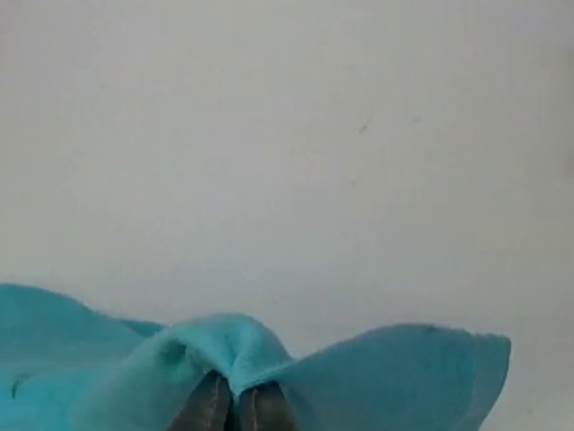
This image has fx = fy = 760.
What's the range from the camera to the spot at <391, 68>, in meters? ~0.668 m.
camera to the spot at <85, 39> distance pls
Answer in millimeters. ~787 mm.
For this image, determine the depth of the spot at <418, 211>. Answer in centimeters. ~60.4 cm.
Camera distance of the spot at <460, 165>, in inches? ~24.0 in.
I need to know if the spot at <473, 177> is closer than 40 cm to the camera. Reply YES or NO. NO.
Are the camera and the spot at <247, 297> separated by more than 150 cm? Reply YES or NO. NO.
